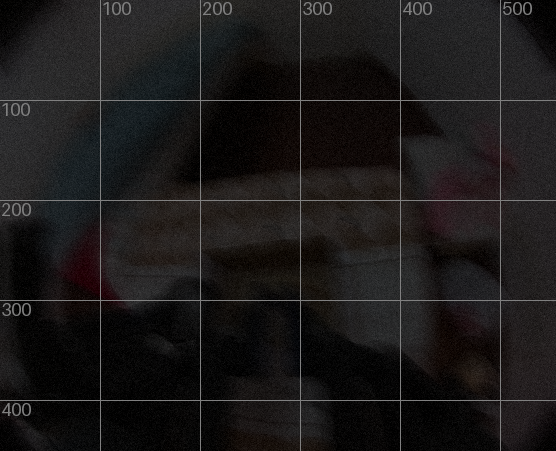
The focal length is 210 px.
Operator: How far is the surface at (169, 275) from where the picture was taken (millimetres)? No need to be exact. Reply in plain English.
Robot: It's 368 mm away.
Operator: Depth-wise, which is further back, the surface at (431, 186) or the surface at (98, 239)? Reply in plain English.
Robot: I think the surface at (431, 186).
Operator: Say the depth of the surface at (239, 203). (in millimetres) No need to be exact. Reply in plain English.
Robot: About 392 mm.
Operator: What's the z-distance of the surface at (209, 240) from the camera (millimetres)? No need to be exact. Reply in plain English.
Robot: 375 mm.
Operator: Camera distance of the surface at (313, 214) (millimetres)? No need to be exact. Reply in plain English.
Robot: Close to 341 mm.
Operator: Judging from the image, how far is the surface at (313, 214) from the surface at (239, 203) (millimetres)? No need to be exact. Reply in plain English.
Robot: I'd say 139 mm.
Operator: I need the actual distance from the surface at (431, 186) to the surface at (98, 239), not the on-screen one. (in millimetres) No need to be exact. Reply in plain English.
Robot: It comes to 984 mm.
